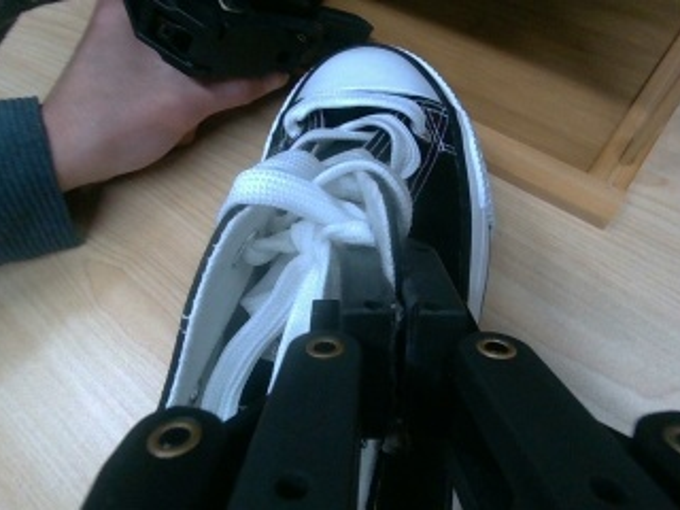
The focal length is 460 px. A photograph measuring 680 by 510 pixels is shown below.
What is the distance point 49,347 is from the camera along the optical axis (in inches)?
9.70

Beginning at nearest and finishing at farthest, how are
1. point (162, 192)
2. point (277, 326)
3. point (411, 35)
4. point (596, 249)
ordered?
point (277, 326) < point (596, 249) < point (162, 192) < point (411, 35)

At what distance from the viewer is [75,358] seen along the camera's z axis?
0.795ft

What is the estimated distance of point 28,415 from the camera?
9.15 inches

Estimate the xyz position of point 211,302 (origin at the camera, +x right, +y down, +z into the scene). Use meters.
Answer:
(-0.034, 0.013, 0.123)

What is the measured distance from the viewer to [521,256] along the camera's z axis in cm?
23.7

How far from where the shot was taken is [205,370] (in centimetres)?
12.7

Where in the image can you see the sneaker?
(366, 160)

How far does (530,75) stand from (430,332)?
25.2 cm

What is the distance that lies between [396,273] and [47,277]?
24.7 cm

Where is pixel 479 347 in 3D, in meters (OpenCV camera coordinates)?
(0.022, 0.015, 0.073)

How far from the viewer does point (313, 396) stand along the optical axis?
62 mm

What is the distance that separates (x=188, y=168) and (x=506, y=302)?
200mm

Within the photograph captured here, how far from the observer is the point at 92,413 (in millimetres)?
229

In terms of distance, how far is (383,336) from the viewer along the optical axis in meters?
0.08

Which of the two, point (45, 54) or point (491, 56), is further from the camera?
point (45, 54)

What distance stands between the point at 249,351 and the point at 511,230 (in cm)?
17.1

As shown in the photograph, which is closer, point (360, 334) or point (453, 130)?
point (360, 334)
